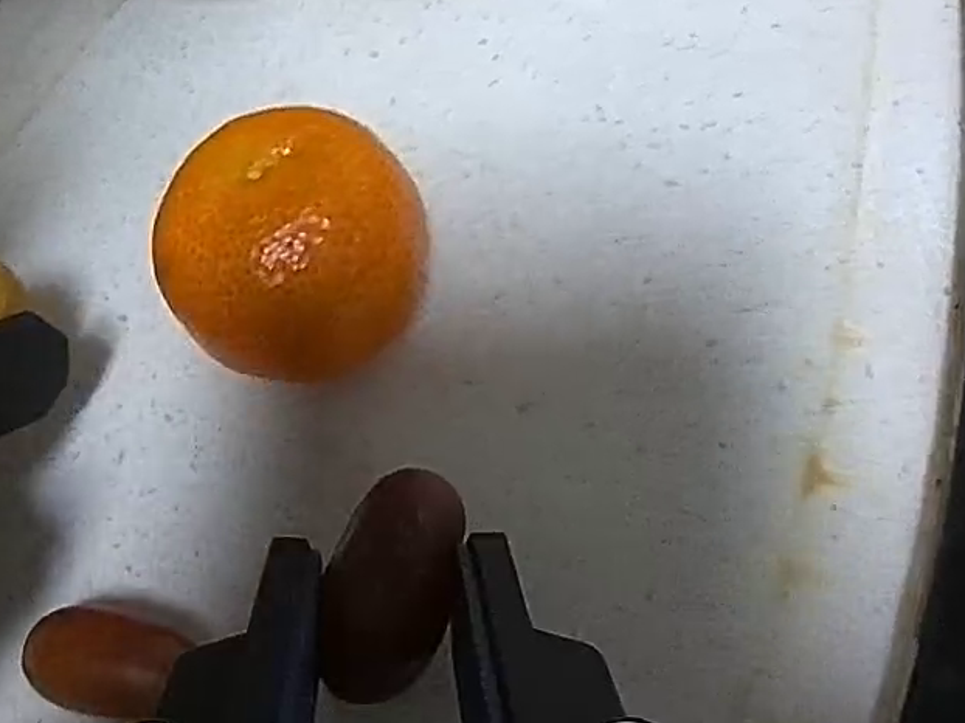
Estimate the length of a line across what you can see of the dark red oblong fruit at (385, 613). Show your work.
True size: about 3.2 cm
Opposite edges: (373, 701), (406, 469)
Size in pixels = sqrt((406 - 373)^2 + (701 - 469)^2) = 234 px
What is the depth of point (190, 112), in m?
0.212
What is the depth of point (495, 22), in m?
0.206
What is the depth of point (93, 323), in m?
0.183
